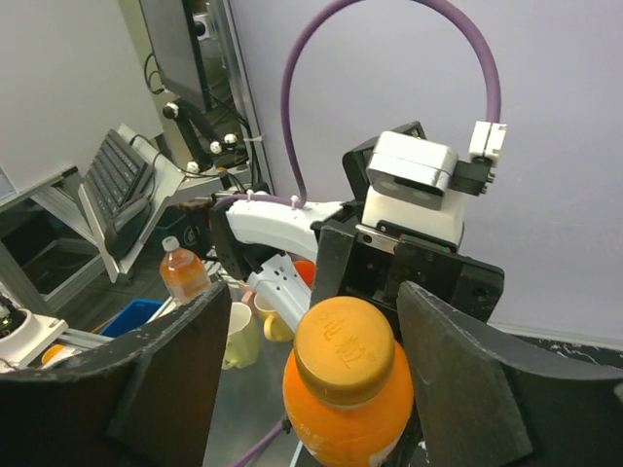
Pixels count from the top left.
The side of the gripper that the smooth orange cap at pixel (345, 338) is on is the right.
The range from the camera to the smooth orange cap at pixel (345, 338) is 144 mm.
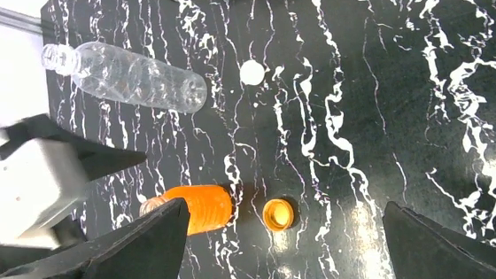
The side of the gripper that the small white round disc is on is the left.
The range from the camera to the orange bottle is 453 mm.
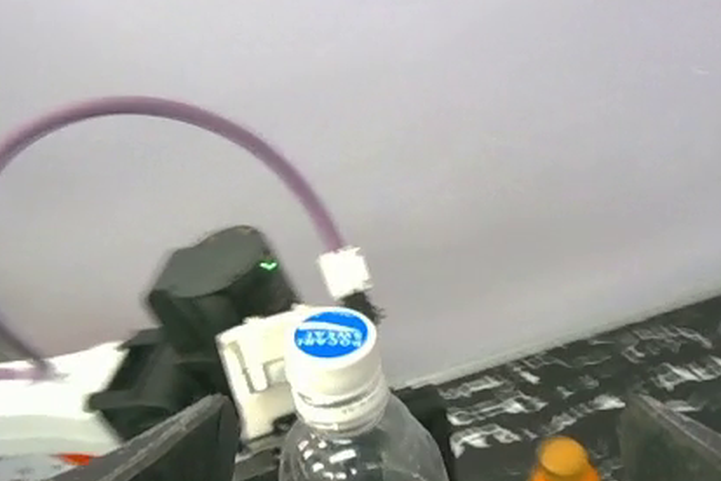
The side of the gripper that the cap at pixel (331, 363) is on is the left.
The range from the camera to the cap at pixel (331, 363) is 207 mm.
